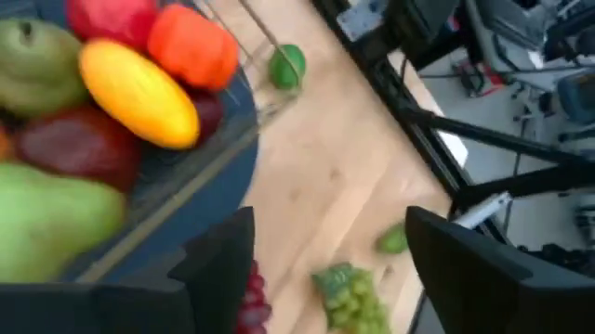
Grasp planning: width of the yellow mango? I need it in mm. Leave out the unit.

50

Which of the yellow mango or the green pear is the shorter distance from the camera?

green pear

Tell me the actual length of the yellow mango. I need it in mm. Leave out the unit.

104

